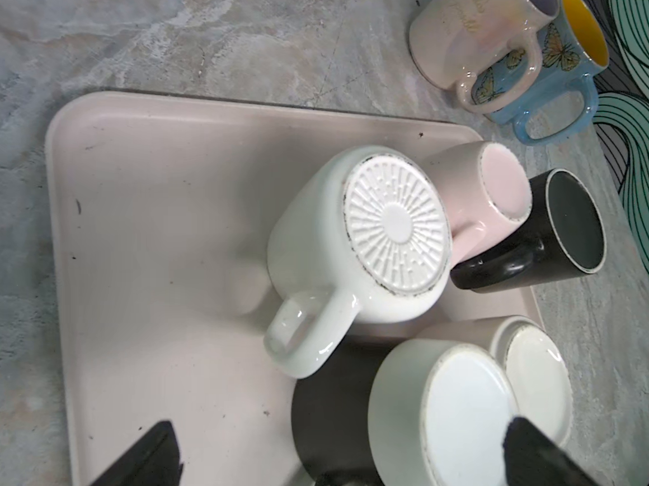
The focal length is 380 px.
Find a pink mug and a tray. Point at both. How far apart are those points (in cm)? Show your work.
Pink mug: pixel (476, 172), depth ≈ 22.7 cm
Tray: pixel (177, 177), depth ≈ 23.1 cm
Offset across the image ≈ 18.2 cm
Depth offset = 23.1 - 22.7 = 0.4 cm
Distance = √(offset across the image² + depth offset²) = √(18.2² + 0.4²) = 18.2 cm
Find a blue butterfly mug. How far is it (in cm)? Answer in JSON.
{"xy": [573, 39], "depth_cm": 35.0}
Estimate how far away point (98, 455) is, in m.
0.18
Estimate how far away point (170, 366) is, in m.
0.20
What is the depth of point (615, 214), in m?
0.57
